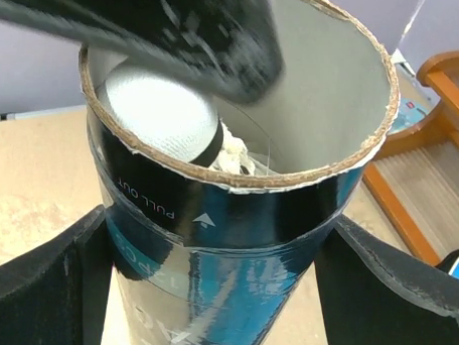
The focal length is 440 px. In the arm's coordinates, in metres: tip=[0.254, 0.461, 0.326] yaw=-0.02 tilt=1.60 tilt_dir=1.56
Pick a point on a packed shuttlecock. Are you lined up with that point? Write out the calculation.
Packed shuttlecock: pixel (162, 111)
Going straight down, the gripper lands: below the picture
Gap right in the picture ≈ -0.018 m
Gap up in the picture ≈ -0.017 m (measured in the arm's xy plane; from this camera angle, the point appears above the landing spot)
Picture right, in the arm's axes = (cos(yaw), sin(yaw)) = (cos(-0.02), sin(-0.02)) = (1.000, -0.020)
Picture up, in the arm's axes = (-sin(yaw), cos(yaw)) = (0.020, 1.000)
Move = gap right × picture right + gap up × picture up = -0.018 × (1.000, -0.020) + (-0.017) × (0.020, 1.000) = (-0.018, -0.017) m
New position = tip + move = (0.254, 0.461) + (-0.018, -0.017) = (0.236, 0.444) m
Distance to move = √((-0.018)² + (-0.017)²) = 0.025 m
Lined up (within 0.02 m)? 0.025 ≥ 0.02, so no
